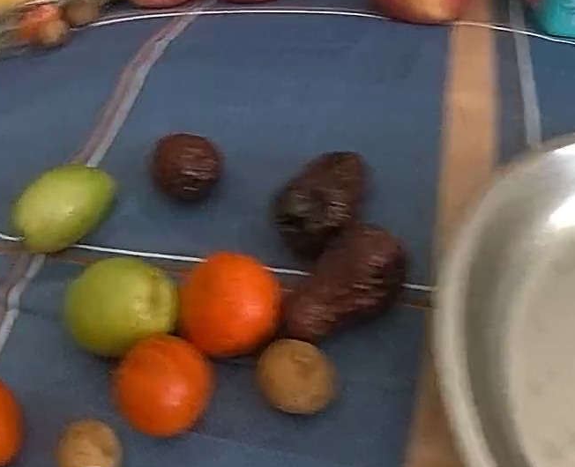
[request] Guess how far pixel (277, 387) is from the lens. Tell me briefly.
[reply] Pixel (277, 387) sits about 176 millimeters away.
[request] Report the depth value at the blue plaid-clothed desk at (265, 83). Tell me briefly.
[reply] The blue plaid-clothed desk at (265, 83) sits about 308 millimeters away.
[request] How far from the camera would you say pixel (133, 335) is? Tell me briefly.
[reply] Around 189 millimeters.
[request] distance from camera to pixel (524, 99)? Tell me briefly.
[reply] I'd say 271 millimeters.
